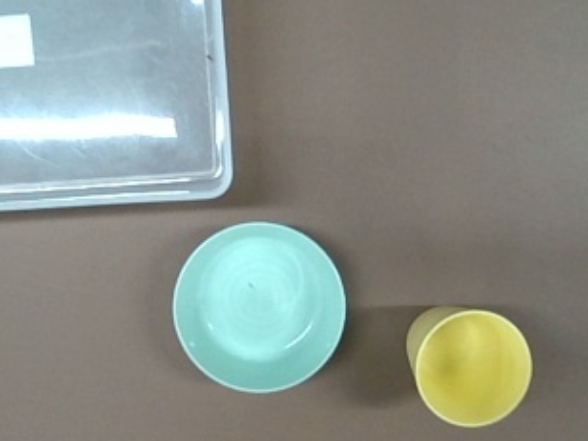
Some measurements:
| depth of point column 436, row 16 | 22 in |
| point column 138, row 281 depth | 22 in |
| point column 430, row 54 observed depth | 22 in |
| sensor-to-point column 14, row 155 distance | 21 in |
